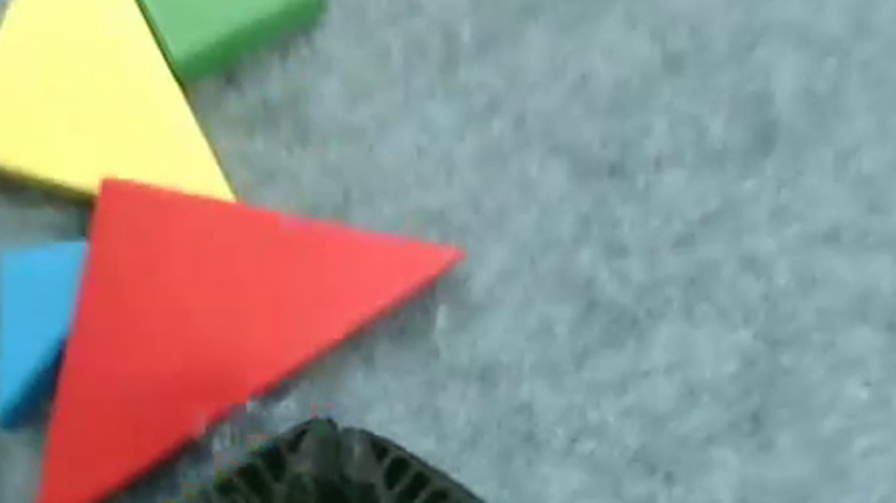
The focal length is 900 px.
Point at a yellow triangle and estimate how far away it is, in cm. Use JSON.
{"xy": [75, 105], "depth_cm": 18.5}
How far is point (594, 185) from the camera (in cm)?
18.0
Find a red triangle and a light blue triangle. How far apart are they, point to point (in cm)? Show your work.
Red triangle: at (211, 299), depth ≈ 16.4 cm
Light blue triangle: at (39, 279), depth ≈ 17.5 cm
Difference across the image ≈ 3.6 cm
Depth difference = 17.5 − 16.4 = 1.1 cm
Straight-line distance = √(difference across the image² + depth difference²) = √(3.6² + 1.1²) = 3.8 cm
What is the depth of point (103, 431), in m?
0.162
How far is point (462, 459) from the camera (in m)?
0.168
